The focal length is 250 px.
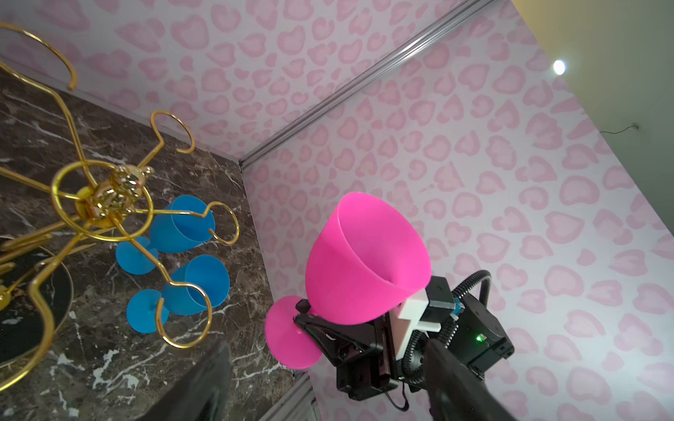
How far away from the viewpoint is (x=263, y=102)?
73.7cm

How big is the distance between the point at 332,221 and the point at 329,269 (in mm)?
33

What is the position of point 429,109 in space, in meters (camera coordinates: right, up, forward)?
(0.270, 0.277, 0.736)

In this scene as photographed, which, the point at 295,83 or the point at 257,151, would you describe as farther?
the point at 257,151

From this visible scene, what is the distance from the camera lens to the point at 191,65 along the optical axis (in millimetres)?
558

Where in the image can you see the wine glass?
(362, 260)

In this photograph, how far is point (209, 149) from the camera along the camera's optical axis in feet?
2.55

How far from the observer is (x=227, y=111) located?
28.24 inches

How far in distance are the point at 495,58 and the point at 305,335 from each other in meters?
0.80

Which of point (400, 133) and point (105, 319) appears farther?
point (400, 133)

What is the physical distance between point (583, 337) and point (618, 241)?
0.21m

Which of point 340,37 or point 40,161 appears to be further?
point 340,37

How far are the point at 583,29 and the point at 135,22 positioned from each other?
2178mm

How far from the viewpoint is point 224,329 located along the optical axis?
570 millimetres

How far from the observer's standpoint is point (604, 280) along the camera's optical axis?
566 mm

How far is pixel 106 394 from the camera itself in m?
0.35

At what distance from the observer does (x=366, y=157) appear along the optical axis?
0.80 metres

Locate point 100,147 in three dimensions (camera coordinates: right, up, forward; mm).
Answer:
(-480, 121, 480)
